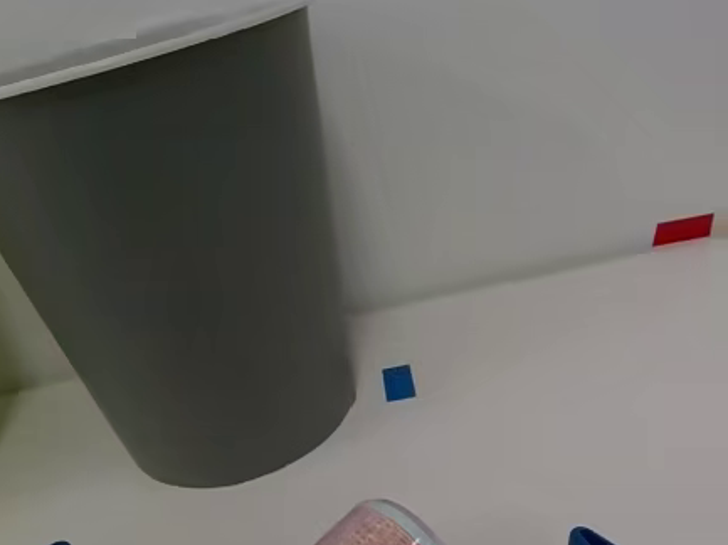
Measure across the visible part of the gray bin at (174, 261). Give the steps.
Actual size ≈ 28.4 cm
Edges: (108, 42), (211, 486)
Size in pixels = sqrt((211 - 108)^2 + (486 - 42)^2) = 456 px
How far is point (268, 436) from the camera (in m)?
0.372
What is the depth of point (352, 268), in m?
0.507
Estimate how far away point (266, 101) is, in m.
0.286
